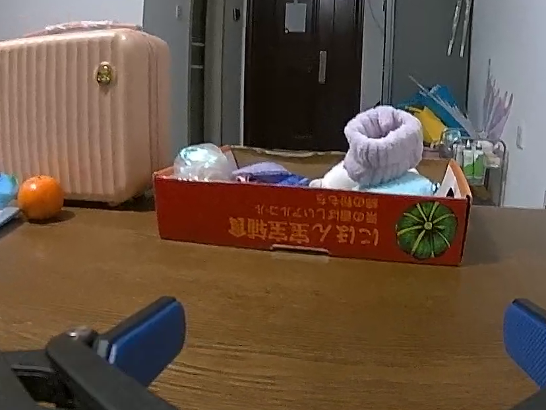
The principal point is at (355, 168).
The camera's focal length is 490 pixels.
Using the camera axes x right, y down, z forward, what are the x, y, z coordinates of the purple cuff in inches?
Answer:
[1.5, -1.9, 19.1]
